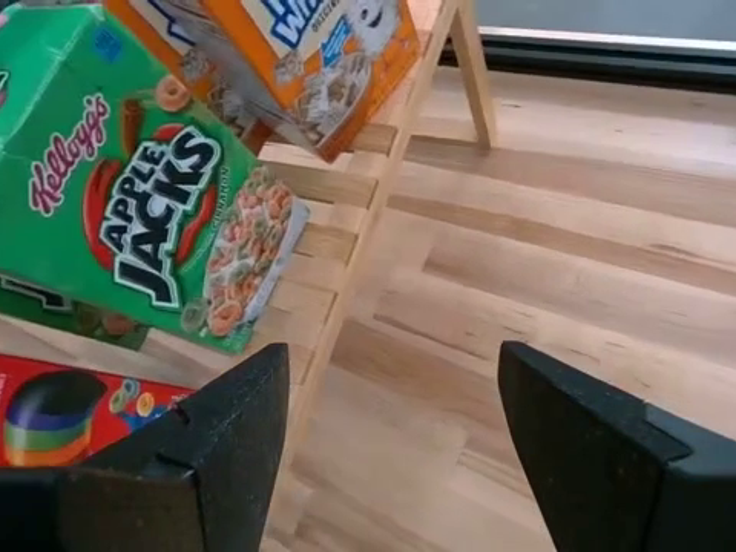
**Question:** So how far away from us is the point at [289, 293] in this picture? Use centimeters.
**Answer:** 21.9 cm

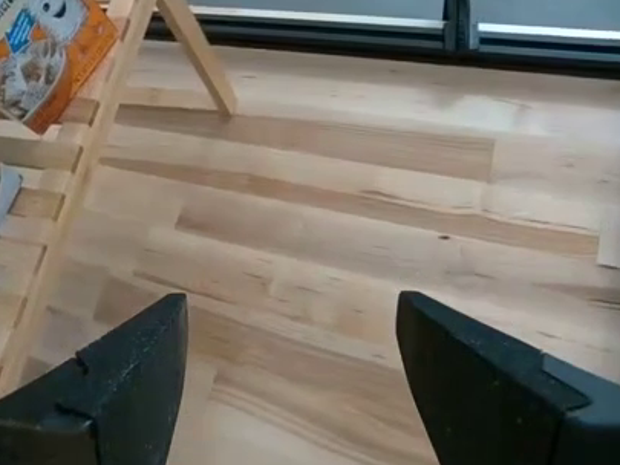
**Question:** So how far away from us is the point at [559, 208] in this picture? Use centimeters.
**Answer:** 36.9 cm

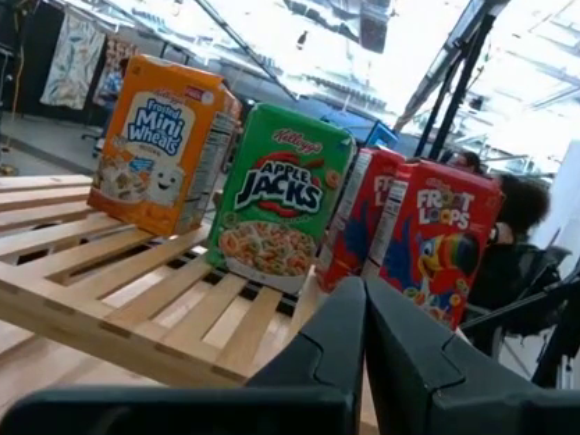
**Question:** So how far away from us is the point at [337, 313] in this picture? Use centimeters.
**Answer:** 8.1 cm

